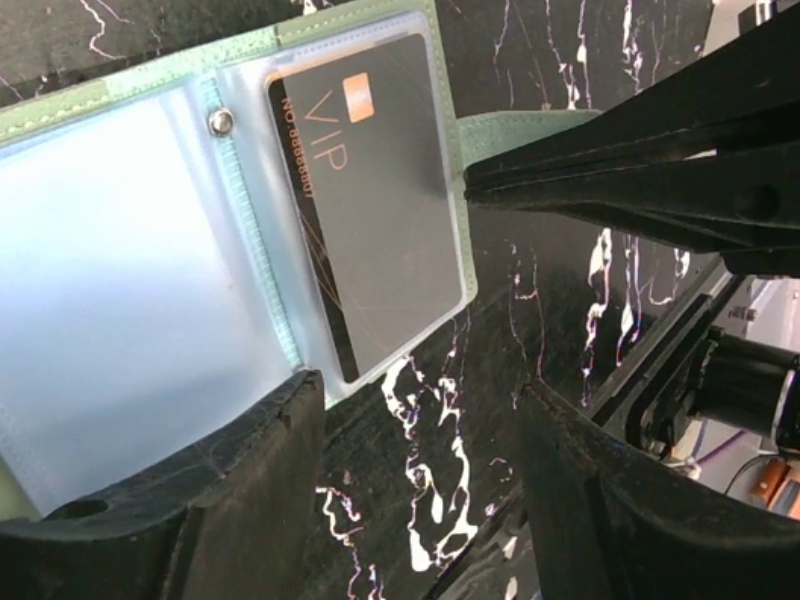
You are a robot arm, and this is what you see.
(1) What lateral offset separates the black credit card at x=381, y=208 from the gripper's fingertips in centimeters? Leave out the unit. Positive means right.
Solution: -1.1
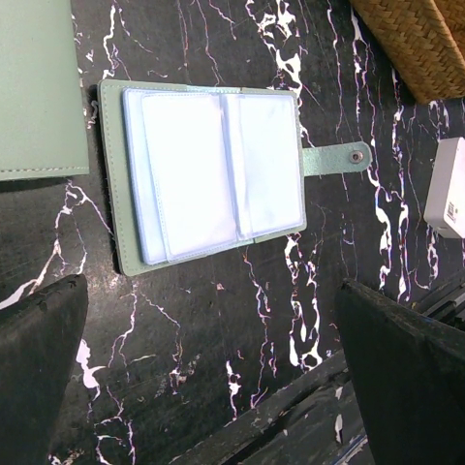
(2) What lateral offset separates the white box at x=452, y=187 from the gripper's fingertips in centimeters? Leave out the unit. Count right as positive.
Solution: +26.4
